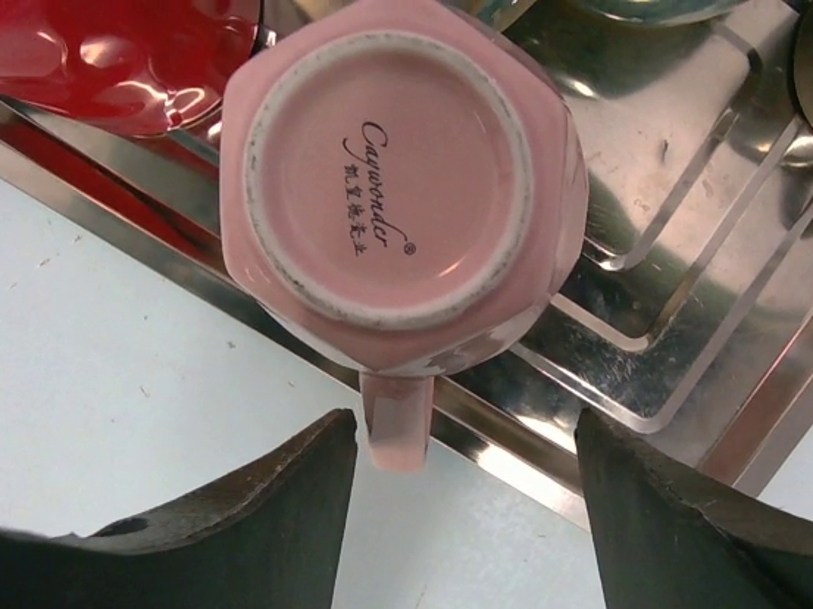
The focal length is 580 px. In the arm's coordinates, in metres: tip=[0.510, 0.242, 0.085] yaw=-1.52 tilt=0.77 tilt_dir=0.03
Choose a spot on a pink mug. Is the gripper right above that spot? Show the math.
Pink mug: pixel (406, 175)
Where the gripper would land: (464, 381)
Error right in the picture ~ -0.009 m
Error up in the picture ~ 0.054 m
Picture right, in the arm's axes = (cos(yaw), sin(yaw)) = (cos(-1.52), sin(-1.52)) = (0.051, -0.999)
Picture up, in the arm's axes = (-sin(yaw), cos(yaw)) = (0.999, 0.051)
Move = error right * picture right + error up * picture up = -0.009 * (0.051, -0.999) + 0.054 * (0.999, 0.051) = (0.053, 0.012) m
New position = tip + move = (0.510, 0.242) + (0.053, 0.012) = (0.563, 0.254) m
Distance to move = sqrt(0.053**2 + 0.012**2) = 0.054 m
Lined up (within 0.02 m)? 0.054 >= 0.02, so no
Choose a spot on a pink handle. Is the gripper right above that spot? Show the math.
Pink handle: pixel (399, 403)
Where the gripper would land: (464, 381)
Error right in the picture ~ -0.016 m
Error up in the picture ~ 0.008 m, ignoring height (the point only appears below the landing spot because of the viewpoint)
Picture right, in the arm's axes = (cos(yaw), sin(yaw)) = (cos(-1.52), sin(-1.52)) = (0.051, -0.999)
Picture up, in the arm's axes = (-sin(yaw), cos(yaw)) = (0.999, 0.051)
Move = error right * picture right + error up * picture up = -0.016 * (0.051, -0.999) + 0.008 * (0.999, 0.051) = (0.007, 0.016) m
New position = tip + move = (0.510, 0.242) + (0.007, 0.016) = (0.517, 0.258) m
Distance to move = sqrt(0.007**2 + 0.016**2) = 0.017 m
Lined up (within 0.02 m)? 0.017 < 0.02, so yes
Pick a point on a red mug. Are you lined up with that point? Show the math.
Red mug: pixel (128, 66)
Where the gripper would land: (464, 381)
Error right in the picture ~ -0.089 m
Error up in the picture ~ 0.095 m
Picture right, in the arm's axes = (cos(yaw), sin(yaw)) = (cos(-1.52), sin(-1.52)) = (0.051, -0.999)
Picture up, in the arm's axes = (-sin(yaw), cos(yaw)) = (0.999, 0.051)
Move = error right * picture right + error up * picture up = -0.089 * (0.051, -0.999) + 0.095 * (0.999, 0.051) = (0.090, 0.094) m
New position = tip + move = (0.510, 0.242) + (0.090, 0.094) = (0.600, 0.336) m
Distance to move = sqrt(0.090**2 + 0.094**2) = 0.130 m
Lined up (within 0.02 m)? 0.130 >= 0.02, so no
